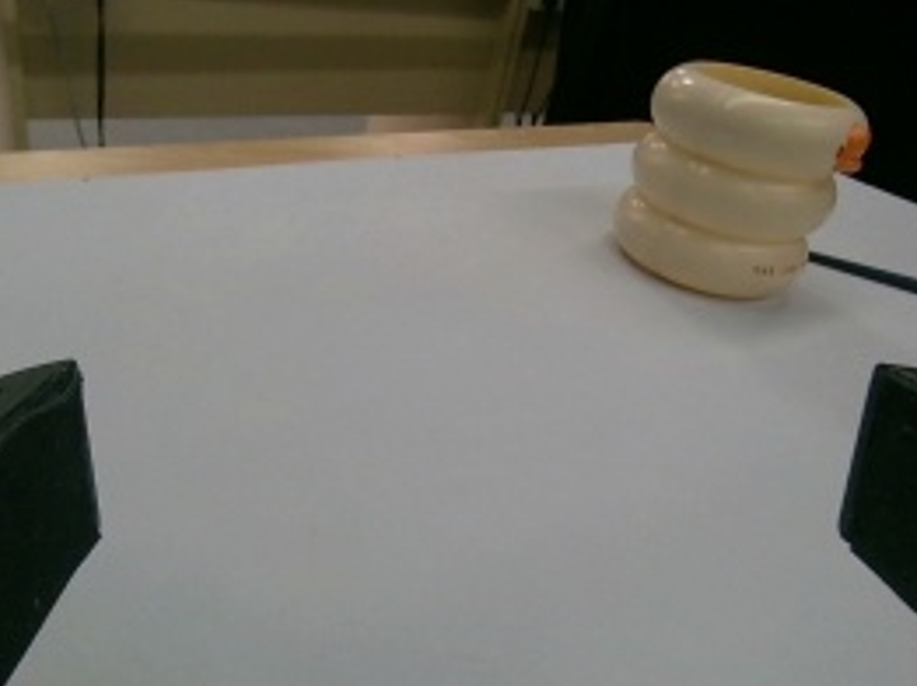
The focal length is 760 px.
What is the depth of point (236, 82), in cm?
159.9
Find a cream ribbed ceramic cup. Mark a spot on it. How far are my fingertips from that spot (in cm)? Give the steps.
Where the fingertips would meet: pixel (453, 425), depth ≈ 11.4 cm
Cream ribbed ceramic cup: pixel (747, 152), depth ≈ 35.1 cm
Ahead = object depth - fingertip depth = 35.1 - 11.4 = 23.7 cm
Right of the fingertips ≈ 15.7 cm
Down from the fingertips ≈ -11.1 cm
Straight-line distance = sqrt(ahead^2 + right^2 + down^2) = sqrt(23.7^2 + 15.7^2 + (-11.1)^2) = 30.5 cm
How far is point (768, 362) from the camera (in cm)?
34.5
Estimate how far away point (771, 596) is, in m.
0.226
